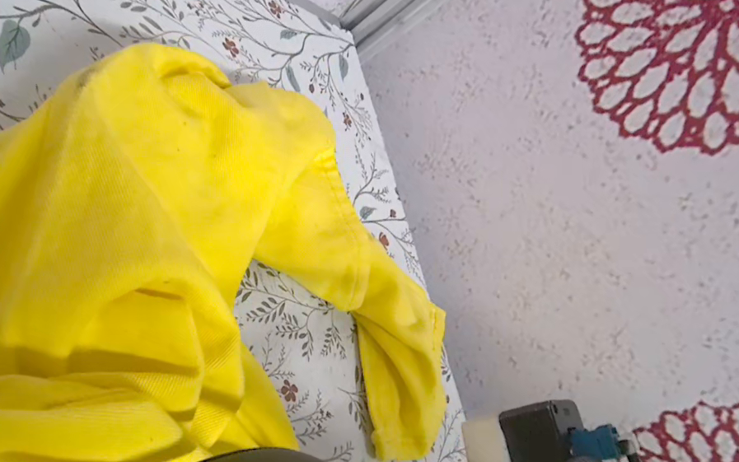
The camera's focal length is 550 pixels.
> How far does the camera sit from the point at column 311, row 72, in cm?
It's 49 centimetres away.
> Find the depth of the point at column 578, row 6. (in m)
Depth: 0.57 metres.
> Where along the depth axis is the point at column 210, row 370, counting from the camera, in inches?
I'd estimate 9 inches.
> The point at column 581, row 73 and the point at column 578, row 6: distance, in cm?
I'd say 6 centimetres.
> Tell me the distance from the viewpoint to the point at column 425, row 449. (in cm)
Estimated at 40 centimetres.
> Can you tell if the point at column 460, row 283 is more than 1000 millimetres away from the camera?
No.
